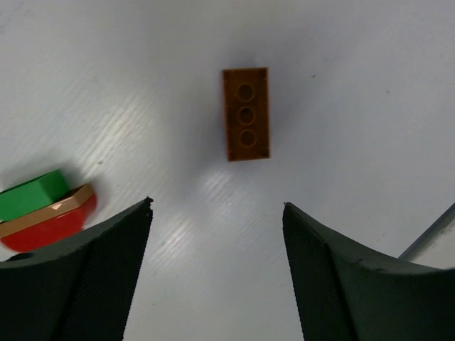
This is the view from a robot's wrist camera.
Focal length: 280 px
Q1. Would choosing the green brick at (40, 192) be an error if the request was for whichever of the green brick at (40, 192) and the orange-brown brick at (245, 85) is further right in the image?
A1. yes

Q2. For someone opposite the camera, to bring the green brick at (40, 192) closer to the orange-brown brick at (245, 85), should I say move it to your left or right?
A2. left

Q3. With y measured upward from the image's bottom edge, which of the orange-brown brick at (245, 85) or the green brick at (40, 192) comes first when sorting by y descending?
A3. the orange-brown brick

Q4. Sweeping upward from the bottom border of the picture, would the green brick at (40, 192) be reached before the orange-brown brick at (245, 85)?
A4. yes

